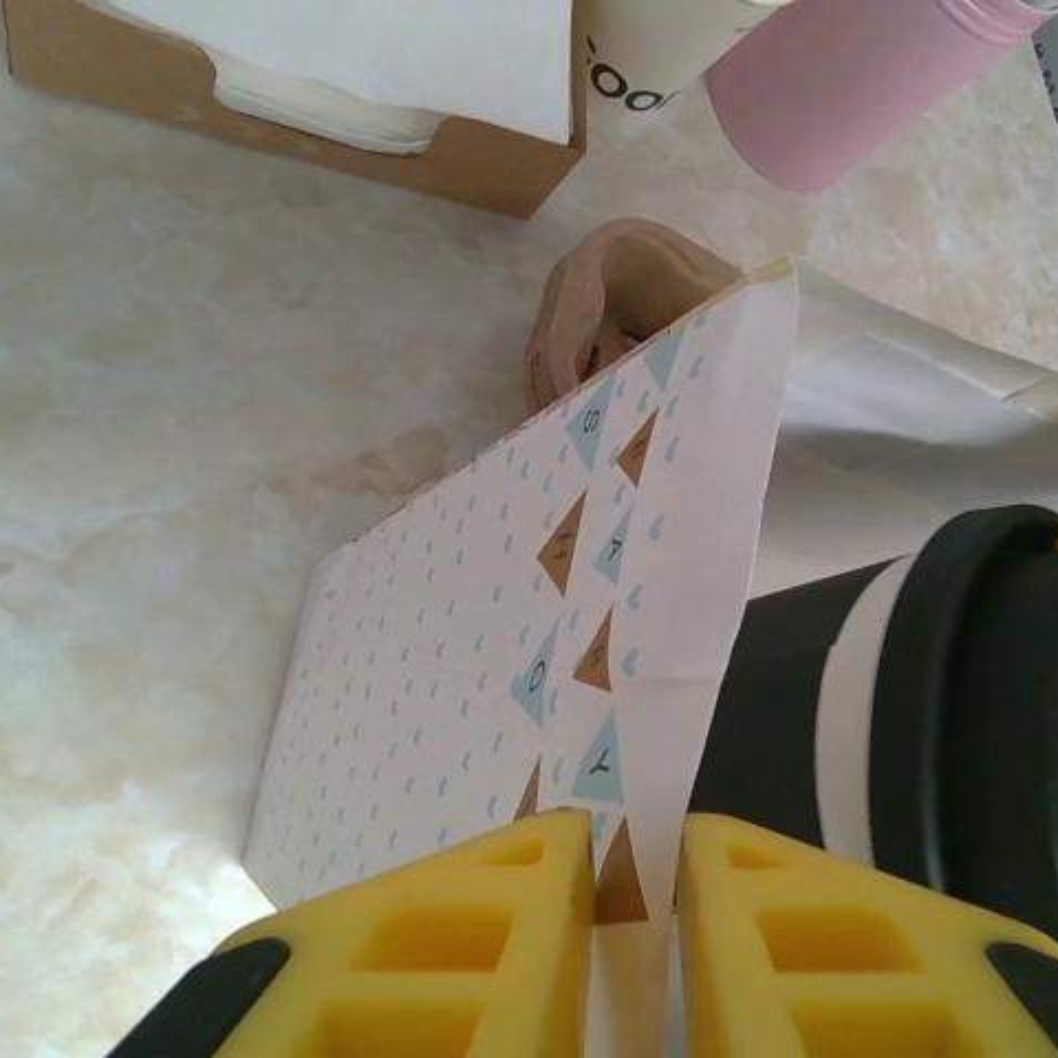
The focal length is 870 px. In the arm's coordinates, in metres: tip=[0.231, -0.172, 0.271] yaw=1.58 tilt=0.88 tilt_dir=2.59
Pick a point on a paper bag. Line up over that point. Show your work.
Paper bag: at (510, 651)
Where the gripper would land: (623, 850)
Gap right in the image ~ 0.005 m, ignoring height (the point only appears left of the landing spot because of the viewpoint)
Gap up in the image ~ 0.027 m
Image right, in the arm's axes = (cos(yaw), sin(yaw)) = (cos(1.58), sin(1.58)) = (-0.009, 1.000)
Image up, in the arm's axes = (-sin(yaw), cos(yaw)) = (-1.000, -0.009)
Move = gap right * image right + gap up * image up = 0.005 * (-0.009, 1.000) + 0.027 * (-1.000, -0.009) = (-0.027, 0.005) m
Goal = tip + move = (0.231, -0.172) + (-0.027, 0.005) = (0.204, -0.167) m
Length of the move = sqrt((-0.027)**2 + 0.005**2) = 0.027 m
Lined up before the move (within 0.02 m)? 0.027 >= 0.02, so no
